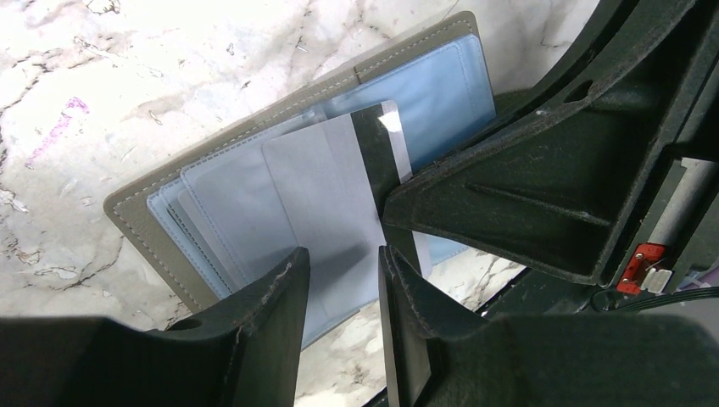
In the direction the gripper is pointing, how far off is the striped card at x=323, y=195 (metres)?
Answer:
0.017
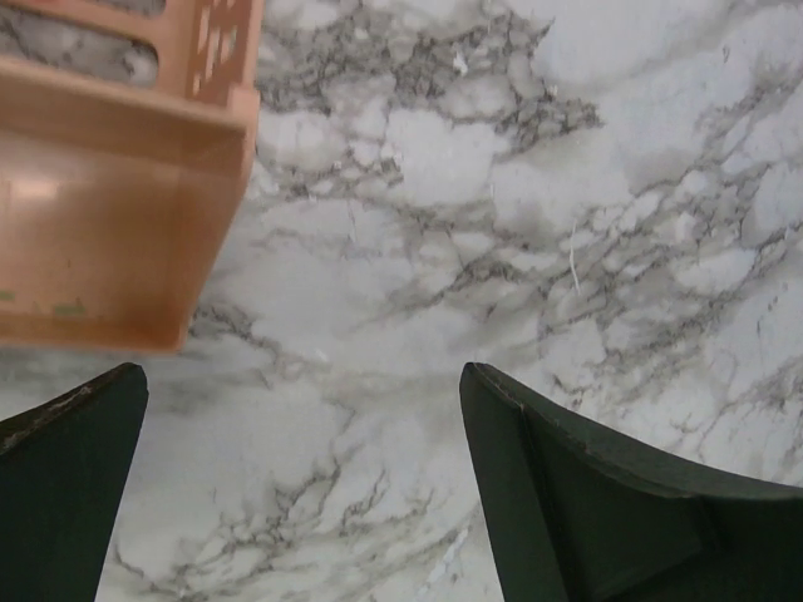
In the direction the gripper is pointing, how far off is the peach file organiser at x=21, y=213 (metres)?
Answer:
0.055
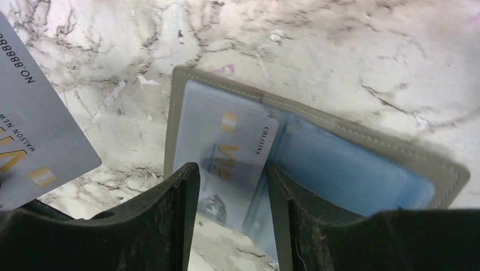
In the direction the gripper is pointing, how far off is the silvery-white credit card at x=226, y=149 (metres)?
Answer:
0.013
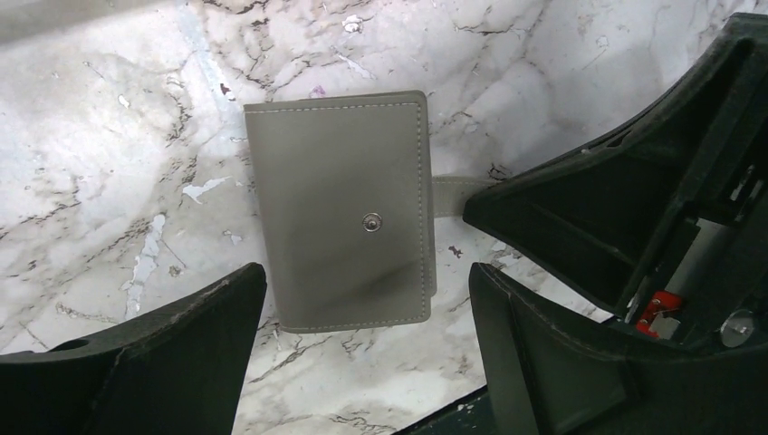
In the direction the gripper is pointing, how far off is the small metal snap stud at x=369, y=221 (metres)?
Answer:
0.030
